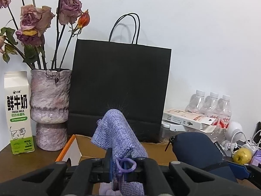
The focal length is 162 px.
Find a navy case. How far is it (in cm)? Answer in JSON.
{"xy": [199, 149], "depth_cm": 17.1}
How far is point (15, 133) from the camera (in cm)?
38.0
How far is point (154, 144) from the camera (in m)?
0.429
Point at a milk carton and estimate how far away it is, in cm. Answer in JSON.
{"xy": [18, 112], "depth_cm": 37.5}
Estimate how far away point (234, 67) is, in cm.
49.3
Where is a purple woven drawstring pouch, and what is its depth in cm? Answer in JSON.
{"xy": [119, 138], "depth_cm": 13.2}
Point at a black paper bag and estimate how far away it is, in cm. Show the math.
Pixel: (121, 88)
Endpoints: (70, 81), (166, 91)
Span in the image = sqrt((166 - 70)**2 + (91 - 81)**2) = 97 px
Physical span ~ 24.9 cm
Depth = focal length * physical span / span in the image = 162 * 24.9 / 97 = 41.6 cm
